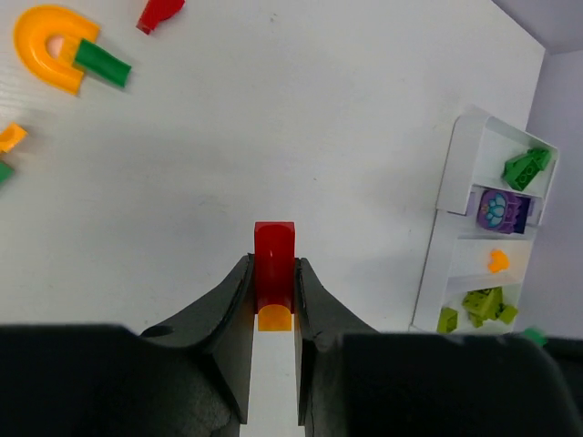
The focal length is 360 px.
Prompt: Checking: how far is the spot at pixel (x=526, y=134) from my camera right now? (in centimeters)
Response: around 54.0 cm

Prompt: What's the depth to the orange arch seen at (x=50, y=46)? (in centimeters)
Response: around 22.0 cm

Prompt: Camera distance of the white divided containers seen at (x=453, y=182)? (in centimeters)
Response: around 48.3 cm

Prompt: how far away is the spot at pixel (x=30, y=89) from the camera in this shot
(in centimeters)
Response: around 22.3 cm

Prompt: depth from camera for the red lego seen at (x=274, y=244)
(in centimeters)
Response: around 13.3 cm

Prompt: Find which of the spot at pixel (x=351, y=220) and the green brick seen at (x=103, y=62) lies farther from the camera.
Response: the spot at pixel (x=351, y=220)

Prompt: What's the distance to the spot at pixel (x=503, y=127) from the camera position? (in centimeters)
Response: around 52.0 cm

